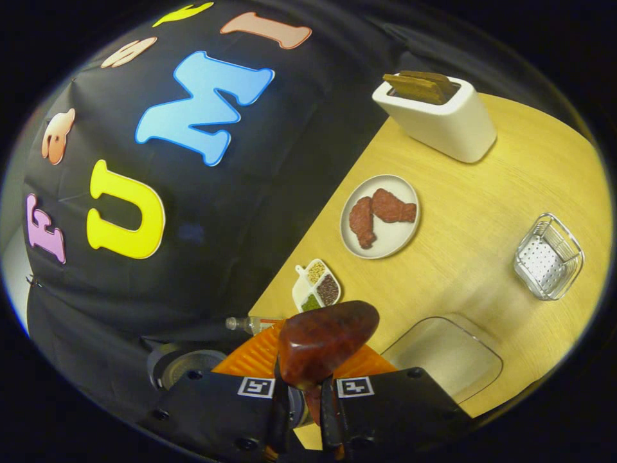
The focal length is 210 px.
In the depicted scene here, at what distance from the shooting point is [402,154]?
17.22 inches

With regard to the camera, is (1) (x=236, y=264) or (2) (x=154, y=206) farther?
(1) (x=236, y=264)

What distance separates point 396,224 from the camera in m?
0.40

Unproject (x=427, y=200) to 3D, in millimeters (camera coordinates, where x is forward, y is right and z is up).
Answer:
(360, 238, 71)

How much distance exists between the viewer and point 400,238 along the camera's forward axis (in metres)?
0.38

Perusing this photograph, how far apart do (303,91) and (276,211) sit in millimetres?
440

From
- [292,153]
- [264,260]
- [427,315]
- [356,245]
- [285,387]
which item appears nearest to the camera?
[285,387]

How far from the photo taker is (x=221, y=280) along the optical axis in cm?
67.9

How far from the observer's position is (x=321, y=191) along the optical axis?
25.86 inches

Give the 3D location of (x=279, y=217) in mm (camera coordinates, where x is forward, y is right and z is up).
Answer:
(653, -91, 50)

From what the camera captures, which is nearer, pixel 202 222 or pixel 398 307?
pixel 398 307

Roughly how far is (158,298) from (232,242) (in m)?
0.41

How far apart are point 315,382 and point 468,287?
314 mm

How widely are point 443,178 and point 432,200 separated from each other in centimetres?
6.0

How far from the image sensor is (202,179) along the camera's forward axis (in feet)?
1.66

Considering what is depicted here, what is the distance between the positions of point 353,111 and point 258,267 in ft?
2.29

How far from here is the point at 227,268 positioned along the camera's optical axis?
667mm

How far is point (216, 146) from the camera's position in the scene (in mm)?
477

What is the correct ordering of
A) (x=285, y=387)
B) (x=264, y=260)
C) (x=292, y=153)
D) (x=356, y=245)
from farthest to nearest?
(x=264, y=260)
(x=292, y=153)
(x=356, y=245)
(x=285, y=387)

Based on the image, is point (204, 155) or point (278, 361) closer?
point (278, 361)

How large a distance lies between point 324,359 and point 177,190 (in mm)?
600

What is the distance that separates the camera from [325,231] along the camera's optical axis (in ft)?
1.91

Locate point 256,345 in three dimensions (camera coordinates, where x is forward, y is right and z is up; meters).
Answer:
(0.094, -0.028, -0.071)
